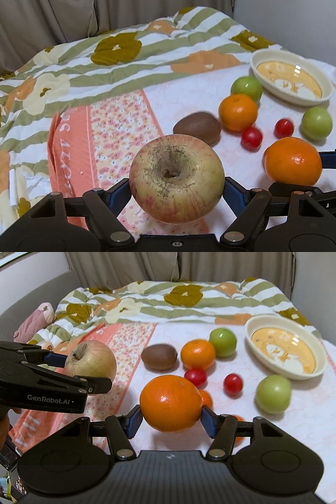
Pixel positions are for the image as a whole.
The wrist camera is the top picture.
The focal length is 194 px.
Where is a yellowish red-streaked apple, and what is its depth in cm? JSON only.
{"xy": [176, 178], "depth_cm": 12.3}
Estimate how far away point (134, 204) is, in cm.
21.8
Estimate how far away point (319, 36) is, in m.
0.700
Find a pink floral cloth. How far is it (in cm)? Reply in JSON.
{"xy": [118, 128], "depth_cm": 29.9}
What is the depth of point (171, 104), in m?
0.328
